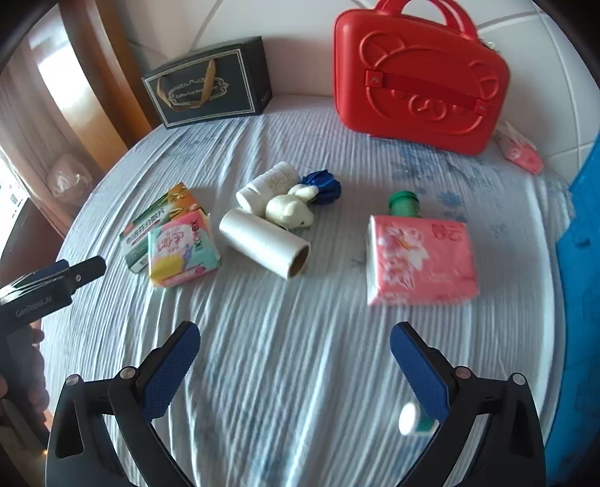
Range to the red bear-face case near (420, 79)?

22.4 cm

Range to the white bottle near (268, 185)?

27.3 cm

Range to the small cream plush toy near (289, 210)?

24.0 cm

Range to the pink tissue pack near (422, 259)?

19.6 cm

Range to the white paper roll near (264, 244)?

23.5 cm

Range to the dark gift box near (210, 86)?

36.5 cm

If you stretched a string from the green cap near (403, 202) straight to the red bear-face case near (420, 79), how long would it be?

20.2 cm

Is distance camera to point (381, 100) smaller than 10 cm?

no

